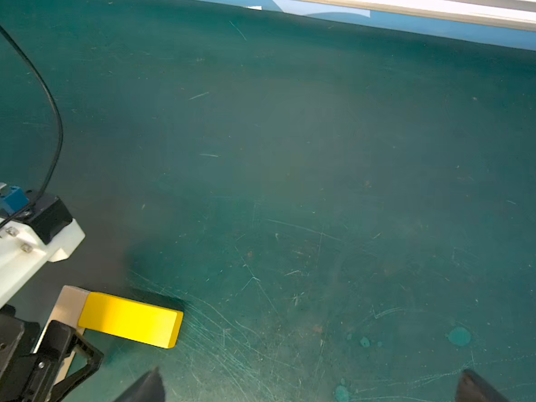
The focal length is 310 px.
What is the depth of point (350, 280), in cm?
30.3
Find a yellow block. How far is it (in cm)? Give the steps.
Pixel: (136, 321)
Edge pixels: (83, 308), (179, 331)
Apparent size = √((179 − 83)² + (331 − 308)²) = 99 px
Physical size ≈ 9.5 cm
Depth = focal length × physical size / apparent size = 310 × 9.5 / 99 = 29.7 cm
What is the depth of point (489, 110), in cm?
34.8
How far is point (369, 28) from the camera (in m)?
0.385
